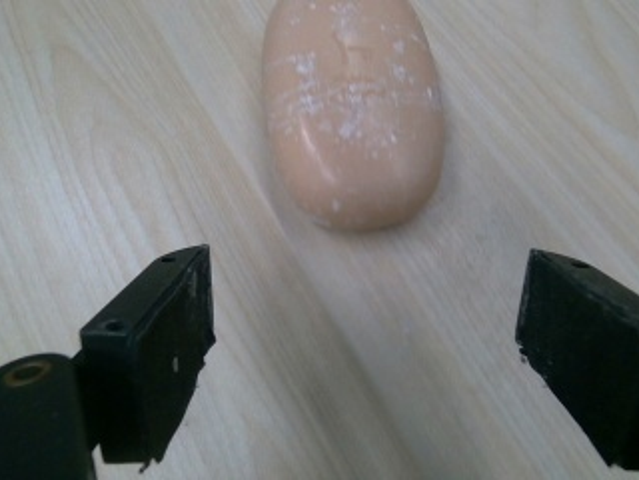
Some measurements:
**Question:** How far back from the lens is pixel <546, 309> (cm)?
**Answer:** about 8.5 centimetres

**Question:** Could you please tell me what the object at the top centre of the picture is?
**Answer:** It appears to be a peach-coloured bar of soap with rounded ends and whitish flecks on it.

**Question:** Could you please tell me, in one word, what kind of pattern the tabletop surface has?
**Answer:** Woodgrain

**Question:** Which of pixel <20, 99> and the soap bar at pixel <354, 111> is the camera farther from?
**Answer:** pixel <20, 99>

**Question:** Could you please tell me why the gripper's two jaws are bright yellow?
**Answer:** The gripper's jaws are actually black, not bright yellow.

